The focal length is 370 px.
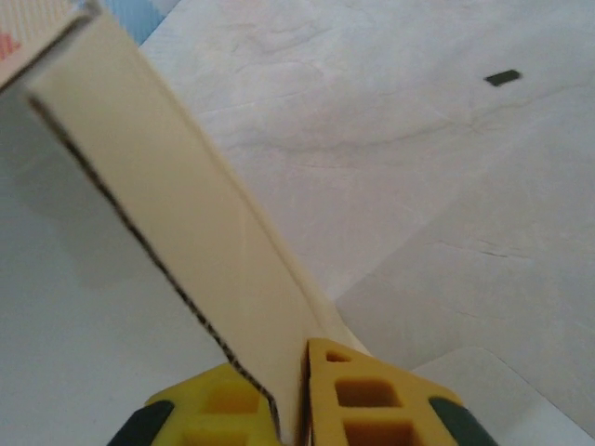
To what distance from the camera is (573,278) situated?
0.427ft

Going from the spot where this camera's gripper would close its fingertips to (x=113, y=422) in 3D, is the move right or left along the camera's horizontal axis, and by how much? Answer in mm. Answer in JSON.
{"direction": "left", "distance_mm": 101}

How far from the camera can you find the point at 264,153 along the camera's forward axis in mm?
251

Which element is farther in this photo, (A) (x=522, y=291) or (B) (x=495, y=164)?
(B) (x=495, y=164)

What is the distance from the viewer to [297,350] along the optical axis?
0.076m

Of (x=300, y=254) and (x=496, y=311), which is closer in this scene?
(x=496, y=311)

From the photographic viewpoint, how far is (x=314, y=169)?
8.68 inches

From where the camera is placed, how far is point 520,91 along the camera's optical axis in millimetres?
179

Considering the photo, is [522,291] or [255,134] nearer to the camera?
[522,291]

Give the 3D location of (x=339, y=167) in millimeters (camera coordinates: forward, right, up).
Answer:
(211, 27, 33)

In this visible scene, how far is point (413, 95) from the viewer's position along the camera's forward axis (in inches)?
8.33

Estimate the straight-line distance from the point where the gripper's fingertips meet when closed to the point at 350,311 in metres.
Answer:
0.077

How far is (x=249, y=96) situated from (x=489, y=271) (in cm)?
22.7

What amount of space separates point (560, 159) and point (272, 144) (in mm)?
163

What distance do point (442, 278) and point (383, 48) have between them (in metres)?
0.169

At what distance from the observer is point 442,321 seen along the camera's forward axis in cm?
14.4

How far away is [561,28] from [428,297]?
157 mm

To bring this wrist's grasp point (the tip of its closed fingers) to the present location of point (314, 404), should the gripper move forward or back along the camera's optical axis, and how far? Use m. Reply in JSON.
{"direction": "back", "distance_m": 0.031}

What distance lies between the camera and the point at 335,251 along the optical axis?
18.5 centimetres

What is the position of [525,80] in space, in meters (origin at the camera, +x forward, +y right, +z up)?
(0.180, 0.116, 0.072)

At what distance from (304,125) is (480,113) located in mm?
107

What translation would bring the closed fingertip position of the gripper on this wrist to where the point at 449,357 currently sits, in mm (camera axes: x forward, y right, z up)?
(44, 58, -15)

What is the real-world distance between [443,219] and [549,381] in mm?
73

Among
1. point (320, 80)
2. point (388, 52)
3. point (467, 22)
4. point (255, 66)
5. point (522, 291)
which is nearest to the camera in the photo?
point (522, 291)

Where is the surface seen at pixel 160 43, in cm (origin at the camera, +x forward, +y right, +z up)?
(46.5, -17.0, 23.2)

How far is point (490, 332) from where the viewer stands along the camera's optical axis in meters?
0.135

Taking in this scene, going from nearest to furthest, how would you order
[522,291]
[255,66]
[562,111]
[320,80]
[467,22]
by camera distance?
[522,291] → [562,111] → [467,22] → [320,80] → [255,66]
